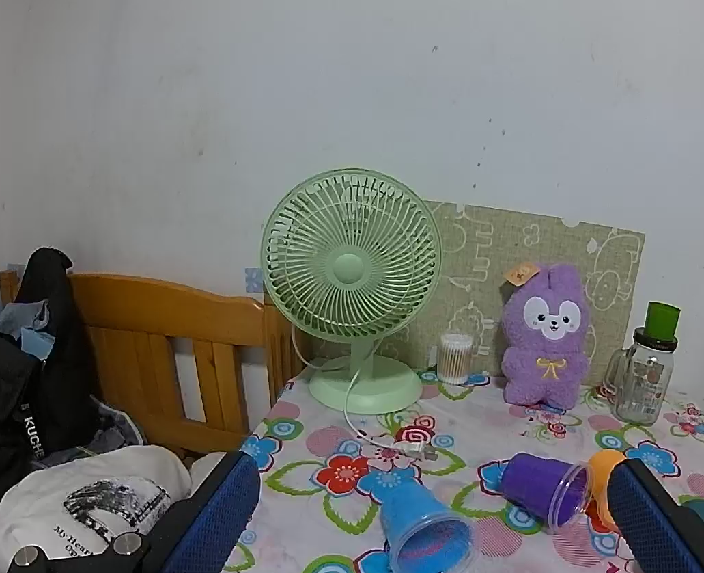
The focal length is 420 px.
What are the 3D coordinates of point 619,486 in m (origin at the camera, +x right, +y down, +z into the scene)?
(0.068, 0.052, 0.084)

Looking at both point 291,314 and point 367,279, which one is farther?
point 291,314

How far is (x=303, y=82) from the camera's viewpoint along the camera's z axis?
0.651m

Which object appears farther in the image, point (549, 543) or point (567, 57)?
point (567, 57)

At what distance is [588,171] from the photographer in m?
0.580

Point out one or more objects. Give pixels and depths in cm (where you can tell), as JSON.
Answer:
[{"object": "purple cup", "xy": [541, 490], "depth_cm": 32.7}, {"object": "purple plush", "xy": [547, 336], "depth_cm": 56.0}, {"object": "green cap", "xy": [662, 321], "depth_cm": 47.6}, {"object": "swab jar", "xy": [456, 357], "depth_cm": 64.5}, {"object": "blue cup", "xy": [420, 524], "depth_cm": 27.4}, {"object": "orange cup", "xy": [603, 466]}]

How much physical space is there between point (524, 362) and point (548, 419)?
0.093 m

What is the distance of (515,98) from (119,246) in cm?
80.4

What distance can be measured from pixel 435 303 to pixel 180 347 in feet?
1.679

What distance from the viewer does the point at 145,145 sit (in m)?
0.739

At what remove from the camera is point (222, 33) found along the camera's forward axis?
65.7 centimetres

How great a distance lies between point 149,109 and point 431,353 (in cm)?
72.6

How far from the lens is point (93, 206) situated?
0.797 m

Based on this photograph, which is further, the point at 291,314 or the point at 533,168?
the point at 533,168

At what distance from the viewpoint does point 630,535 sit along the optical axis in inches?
2.88

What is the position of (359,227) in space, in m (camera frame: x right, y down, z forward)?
(0.008, -0.067, 0.476)

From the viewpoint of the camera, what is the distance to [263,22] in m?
0.638

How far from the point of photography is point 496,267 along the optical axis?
2.137 feet
